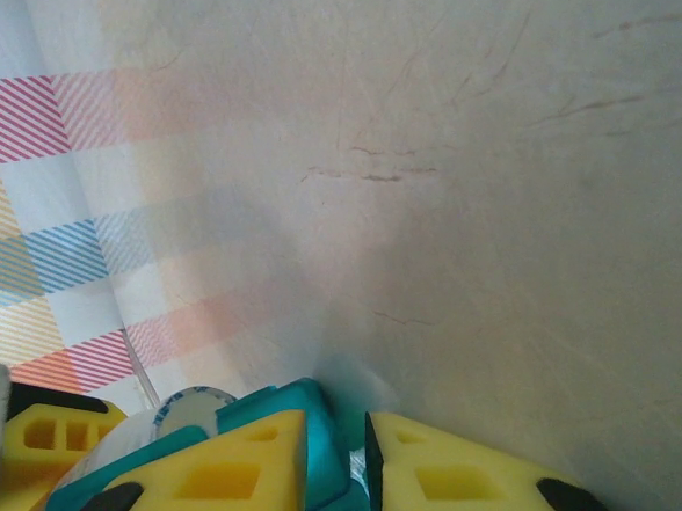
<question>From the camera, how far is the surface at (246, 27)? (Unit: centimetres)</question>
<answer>10.0</answer>
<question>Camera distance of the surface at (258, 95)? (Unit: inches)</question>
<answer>4.1</answer>
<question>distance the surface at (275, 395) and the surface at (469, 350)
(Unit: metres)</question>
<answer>0.056</answer>
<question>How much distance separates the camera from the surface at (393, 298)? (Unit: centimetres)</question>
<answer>8.5</answer>
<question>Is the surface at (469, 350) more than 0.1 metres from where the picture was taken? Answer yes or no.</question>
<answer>No.</answer>
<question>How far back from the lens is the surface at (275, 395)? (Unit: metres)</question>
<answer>0.110</answer>
